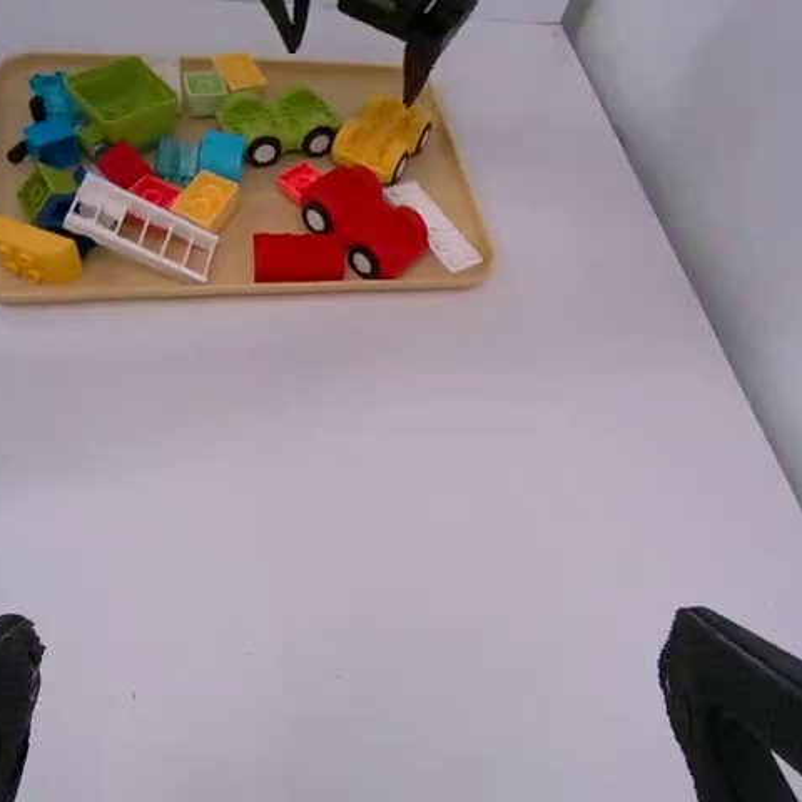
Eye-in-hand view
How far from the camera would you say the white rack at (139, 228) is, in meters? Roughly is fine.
0.46 m
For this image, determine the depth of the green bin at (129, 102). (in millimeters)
511 mm
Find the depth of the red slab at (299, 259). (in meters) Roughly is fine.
0.46 m
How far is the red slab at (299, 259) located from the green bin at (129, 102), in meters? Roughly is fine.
0.20 m
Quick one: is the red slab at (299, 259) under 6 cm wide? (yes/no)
yes
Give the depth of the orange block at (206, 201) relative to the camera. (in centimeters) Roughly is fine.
47 cm
